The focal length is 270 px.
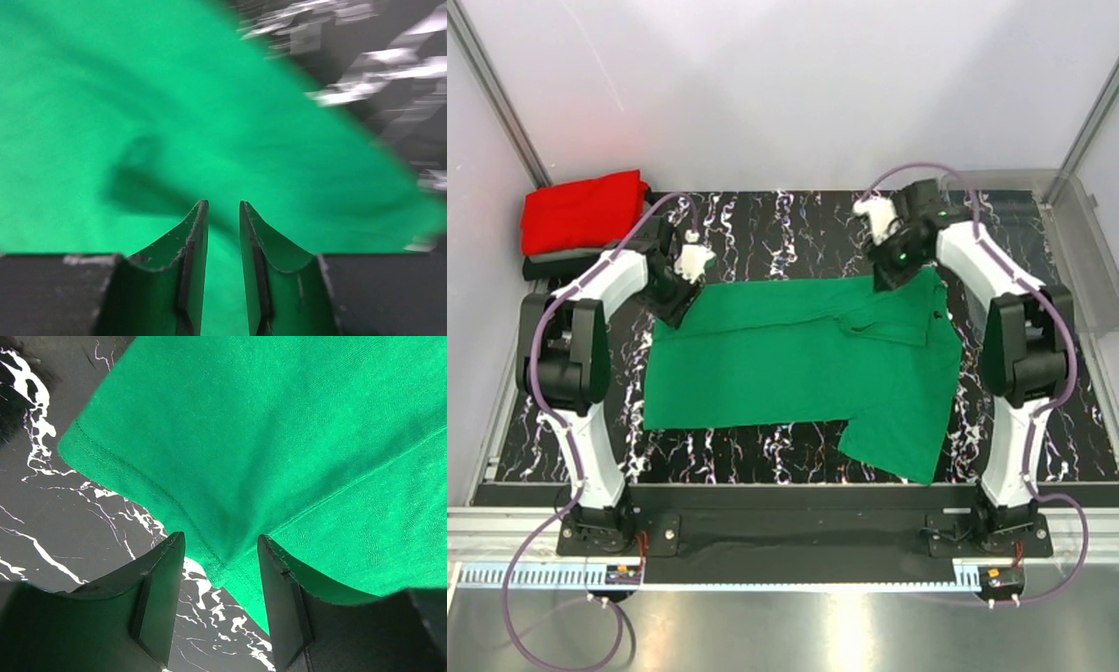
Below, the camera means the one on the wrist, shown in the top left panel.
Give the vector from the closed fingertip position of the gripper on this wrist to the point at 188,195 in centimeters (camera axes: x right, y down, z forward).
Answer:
(-3.0, 0.2, 8.6)

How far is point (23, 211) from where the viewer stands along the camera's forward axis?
0.260 meters

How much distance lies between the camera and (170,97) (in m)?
0.214

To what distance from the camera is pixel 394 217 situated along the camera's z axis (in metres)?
0.221

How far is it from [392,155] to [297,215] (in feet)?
0.285

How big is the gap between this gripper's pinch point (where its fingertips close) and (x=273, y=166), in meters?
0.084

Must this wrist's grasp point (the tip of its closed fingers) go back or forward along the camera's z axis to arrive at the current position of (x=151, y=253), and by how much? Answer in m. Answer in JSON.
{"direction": "back", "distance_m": 0.069}

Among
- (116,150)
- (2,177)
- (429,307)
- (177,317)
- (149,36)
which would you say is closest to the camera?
(429,307)

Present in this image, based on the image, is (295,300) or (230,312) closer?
(295,300)

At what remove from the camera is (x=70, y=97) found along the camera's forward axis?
223mm

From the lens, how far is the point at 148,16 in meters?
0.200

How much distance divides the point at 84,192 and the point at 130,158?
5.8 cm

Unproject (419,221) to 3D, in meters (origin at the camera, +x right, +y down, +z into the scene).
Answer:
(0.158, 0.041, 0.220)

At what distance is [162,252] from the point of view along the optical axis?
80 millimetres

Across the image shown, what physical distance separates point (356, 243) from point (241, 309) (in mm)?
124

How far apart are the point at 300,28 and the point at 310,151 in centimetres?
9.0

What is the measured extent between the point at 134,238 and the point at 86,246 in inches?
2.03

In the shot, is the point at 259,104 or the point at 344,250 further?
the point at 344,250

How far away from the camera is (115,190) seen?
0.793 feet

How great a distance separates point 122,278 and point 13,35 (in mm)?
269

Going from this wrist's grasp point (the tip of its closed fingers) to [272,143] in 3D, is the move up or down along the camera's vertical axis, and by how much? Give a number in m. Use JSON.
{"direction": "up", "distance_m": 0.041}

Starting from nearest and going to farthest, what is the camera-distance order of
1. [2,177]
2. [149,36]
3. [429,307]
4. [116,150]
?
[429,307] → [149,36] → [116,150] → [2,177]

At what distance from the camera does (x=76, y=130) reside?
0.231 metres

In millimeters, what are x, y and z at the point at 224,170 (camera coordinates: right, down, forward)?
(-2, 0, 225)

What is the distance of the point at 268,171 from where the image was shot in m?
0.221

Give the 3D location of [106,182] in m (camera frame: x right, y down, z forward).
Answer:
(-0.106, 0.010, 0.240)

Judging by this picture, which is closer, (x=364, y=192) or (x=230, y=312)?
(x=364, y=192)
